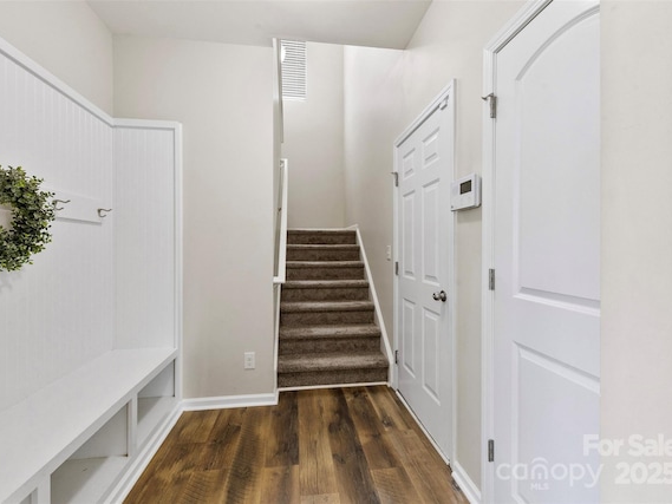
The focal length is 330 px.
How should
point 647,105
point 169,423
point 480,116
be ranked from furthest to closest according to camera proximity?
point 169,423 > point 480,116 > point 647,105

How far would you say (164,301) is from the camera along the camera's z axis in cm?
226

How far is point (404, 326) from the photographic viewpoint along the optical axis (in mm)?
2441

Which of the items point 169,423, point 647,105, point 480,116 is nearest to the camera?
point 647,105

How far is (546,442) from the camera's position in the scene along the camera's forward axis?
111 centimetres

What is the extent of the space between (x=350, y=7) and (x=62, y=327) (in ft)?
7.88

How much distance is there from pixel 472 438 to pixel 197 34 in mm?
2901

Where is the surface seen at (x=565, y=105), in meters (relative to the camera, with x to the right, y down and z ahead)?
(0.71, -0.45, 1.03)

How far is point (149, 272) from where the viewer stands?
2234mm

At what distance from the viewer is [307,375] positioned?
2631mm

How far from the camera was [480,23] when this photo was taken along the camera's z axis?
4.76 feet

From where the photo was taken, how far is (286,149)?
4922 millimetres

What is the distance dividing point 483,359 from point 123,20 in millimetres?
2869

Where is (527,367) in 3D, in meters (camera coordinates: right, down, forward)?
(0.69, 0.42, 1.20)

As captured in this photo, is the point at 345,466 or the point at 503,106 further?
the point at 345,466

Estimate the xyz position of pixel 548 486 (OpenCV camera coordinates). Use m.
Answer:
(0.70, 0.78, 1.11)

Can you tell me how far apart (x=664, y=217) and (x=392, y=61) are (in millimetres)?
2746

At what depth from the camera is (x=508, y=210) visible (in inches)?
50.6

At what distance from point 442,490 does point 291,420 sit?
39.1 inches

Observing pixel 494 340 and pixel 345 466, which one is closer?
pixel 494 340

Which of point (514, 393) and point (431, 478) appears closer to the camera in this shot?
point (514, 393)

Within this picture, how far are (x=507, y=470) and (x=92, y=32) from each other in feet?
10.4

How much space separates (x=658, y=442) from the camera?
1.29 feet
